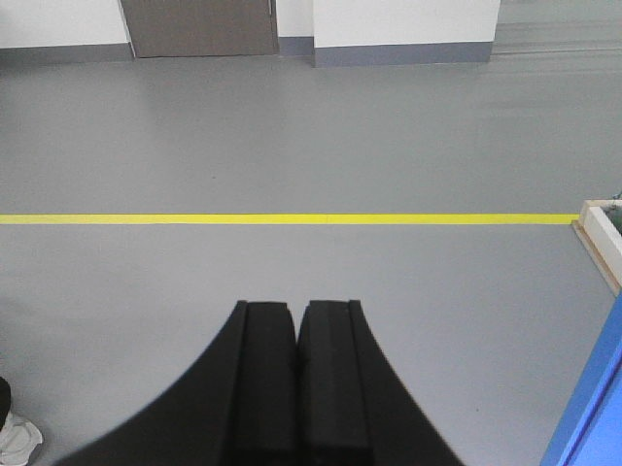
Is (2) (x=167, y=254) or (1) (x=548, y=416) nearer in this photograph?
(1) (x=548, y=416)

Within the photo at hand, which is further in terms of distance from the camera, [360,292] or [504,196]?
[504,196]

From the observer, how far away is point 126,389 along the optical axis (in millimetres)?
1139

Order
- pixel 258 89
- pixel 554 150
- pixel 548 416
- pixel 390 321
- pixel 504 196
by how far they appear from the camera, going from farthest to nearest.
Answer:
1. pixel 258 89
2. pixel 554 150
3. pixel 504 196
4. pixel 390 321
5. pixel 548 416

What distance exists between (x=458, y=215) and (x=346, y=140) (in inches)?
26.06

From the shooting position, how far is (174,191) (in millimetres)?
1843

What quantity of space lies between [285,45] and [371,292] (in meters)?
2.103

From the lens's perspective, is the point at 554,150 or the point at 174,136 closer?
the point at 554,150

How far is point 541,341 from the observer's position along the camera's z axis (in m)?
1.155

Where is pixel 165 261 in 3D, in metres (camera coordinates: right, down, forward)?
(-0.418, 0.157, 1.503)

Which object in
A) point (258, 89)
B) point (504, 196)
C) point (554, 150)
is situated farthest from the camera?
point (258, 89)

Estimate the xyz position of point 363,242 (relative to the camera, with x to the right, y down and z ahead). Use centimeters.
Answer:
(20.1, 9.7, 150.4)

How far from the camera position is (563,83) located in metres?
2.369

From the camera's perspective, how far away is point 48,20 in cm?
301.3

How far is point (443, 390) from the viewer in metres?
1.072

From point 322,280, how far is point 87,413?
667mm

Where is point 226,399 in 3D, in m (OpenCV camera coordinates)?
(-0.012, 0.032, 0.082)

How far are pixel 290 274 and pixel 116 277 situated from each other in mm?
531

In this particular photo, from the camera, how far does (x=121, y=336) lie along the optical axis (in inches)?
50.03

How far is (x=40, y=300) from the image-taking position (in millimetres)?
1407

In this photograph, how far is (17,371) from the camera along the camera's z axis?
1204 mm

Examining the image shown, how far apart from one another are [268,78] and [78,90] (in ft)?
3.582

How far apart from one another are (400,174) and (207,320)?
36.64 inches
